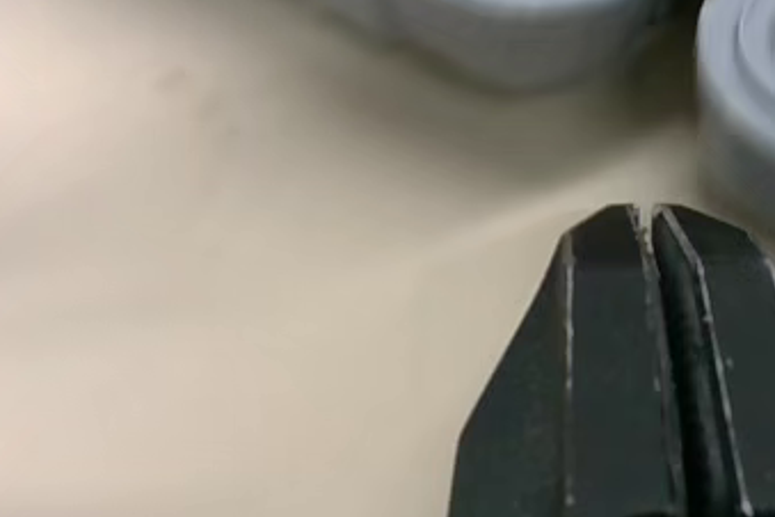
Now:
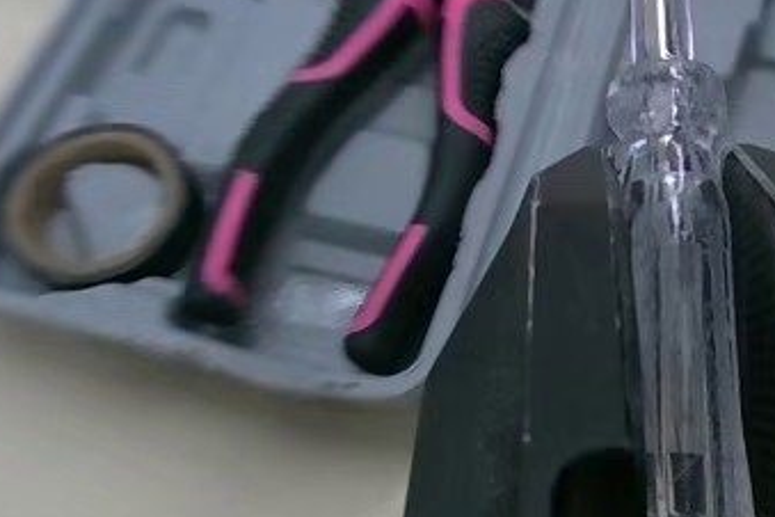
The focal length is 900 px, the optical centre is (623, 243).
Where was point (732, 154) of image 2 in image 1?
on the gripper
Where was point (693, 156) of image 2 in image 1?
moved
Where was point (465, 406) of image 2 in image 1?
on the gripper
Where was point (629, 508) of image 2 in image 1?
on the gripper
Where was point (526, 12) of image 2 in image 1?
out of view
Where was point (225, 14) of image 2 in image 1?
out of view
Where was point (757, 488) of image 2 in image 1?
on the gripper
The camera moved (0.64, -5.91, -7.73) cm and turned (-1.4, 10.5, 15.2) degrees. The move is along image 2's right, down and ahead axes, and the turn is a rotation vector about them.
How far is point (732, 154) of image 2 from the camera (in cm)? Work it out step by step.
Match in image 1: it moves with the camera, so can't triangulate
Depth by eye ≈ 9.3 cm
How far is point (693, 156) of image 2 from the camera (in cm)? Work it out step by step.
Match in image 1: it moved, so can't triangulate
Depth by eye ≈ 10.1 cm
